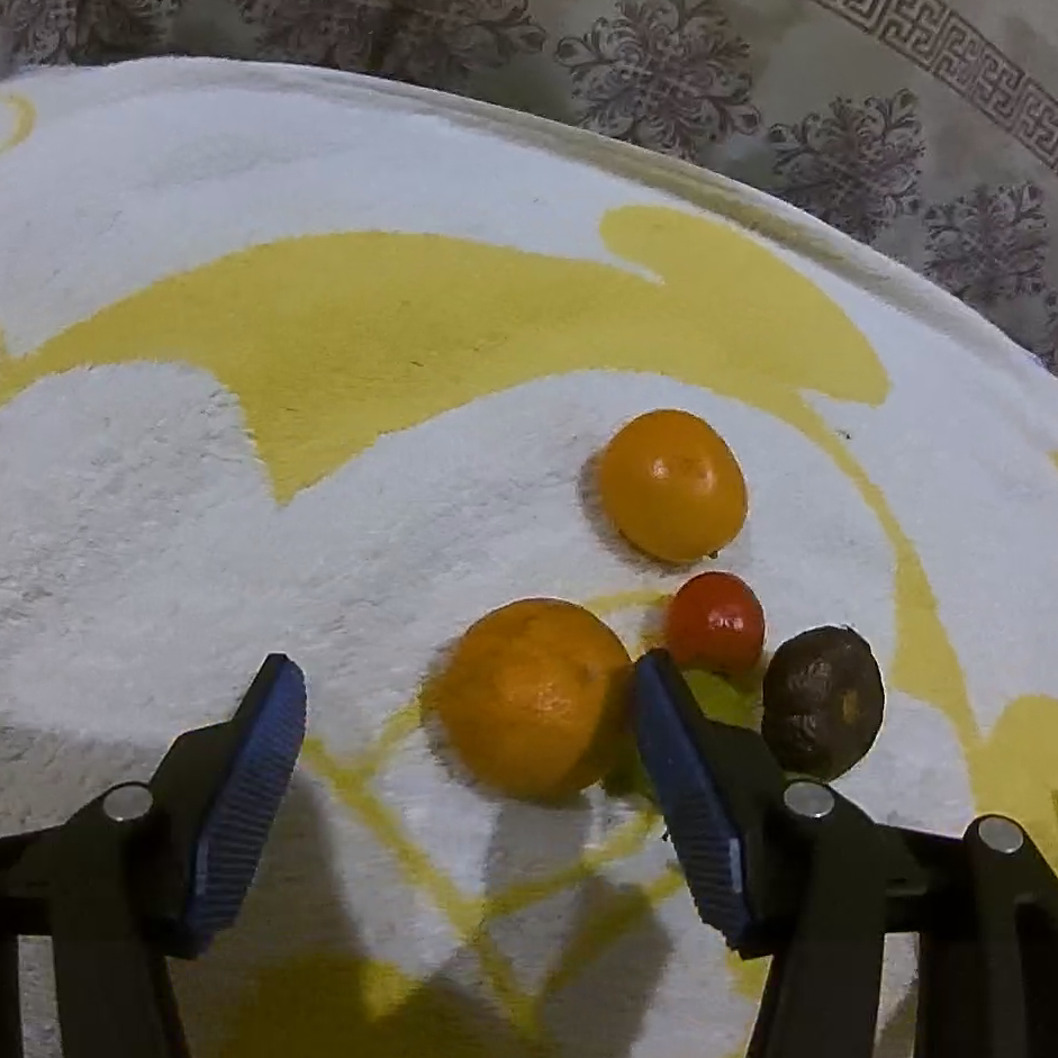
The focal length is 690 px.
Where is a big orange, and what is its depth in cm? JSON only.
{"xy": [536, 696], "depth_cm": 11.6}
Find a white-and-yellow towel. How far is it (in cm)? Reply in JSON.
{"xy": [81, 511], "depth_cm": 13.6}
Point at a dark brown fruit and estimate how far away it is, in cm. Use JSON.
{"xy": [825, 699], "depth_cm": 13.9}
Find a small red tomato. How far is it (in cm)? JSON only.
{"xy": [716, 621], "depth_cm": 15.0}
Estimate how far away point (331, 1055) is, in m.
0.089
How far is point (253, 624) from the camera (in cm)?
13.4
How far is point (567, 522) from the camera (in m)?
0.177
